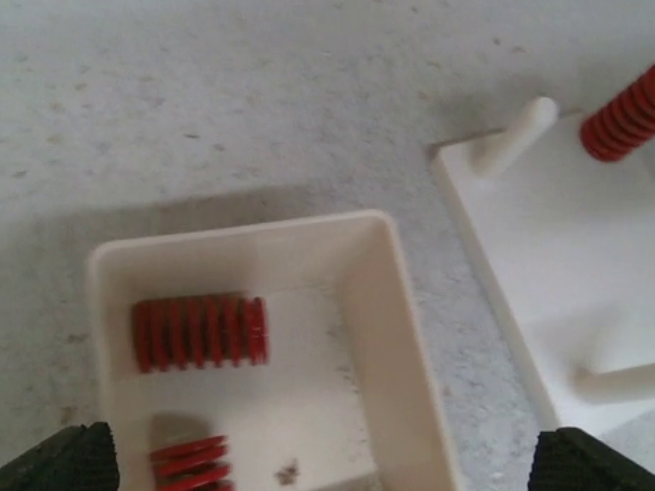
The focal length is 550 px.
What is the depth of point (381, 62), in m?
0.318
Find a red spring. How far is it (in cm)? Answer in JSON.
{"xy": [643, 110], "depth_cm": 26.9}
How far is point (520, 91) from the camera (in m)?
0.331
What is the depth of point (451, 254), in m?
0.288
